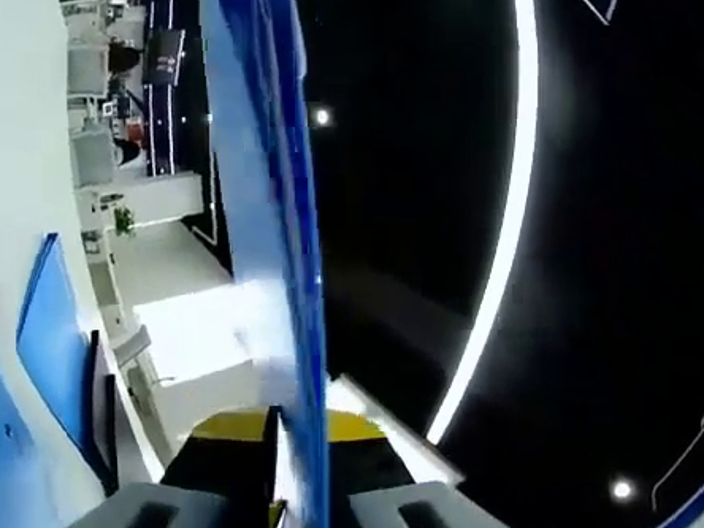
**Question:** closer one? the point at x=433, y=351 / the point at x=154, y=264
[A] the point at x=154, y=264
[B] the point at x=433, y=351
**Answer:** B

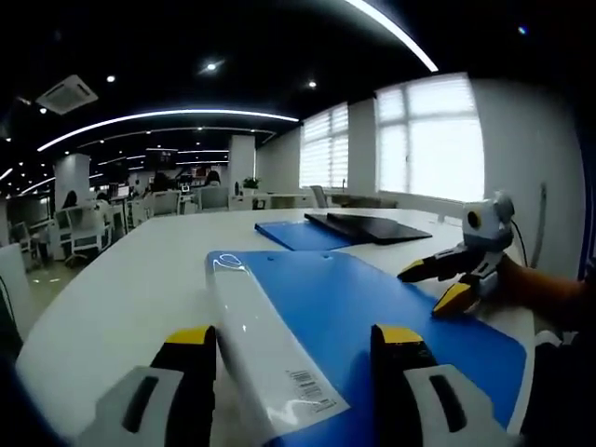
**Question:** closer one? the blue folder located at x=372, y=307 / the black folder located at x=368, y=226
[A] the blue folder
[B] the black folder
**Answer:** A

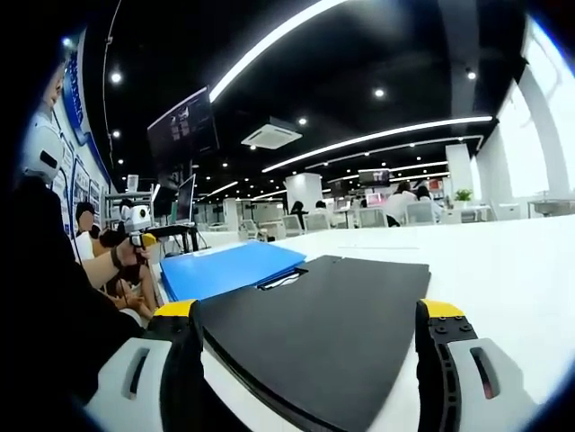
**Question:** closer one? the blue folder located at x=229, y=268 / the point at x=439, y=282
[A] the blue folder located at x=229, y=268
[B] the point at x=439, y=282
**Answer:** B

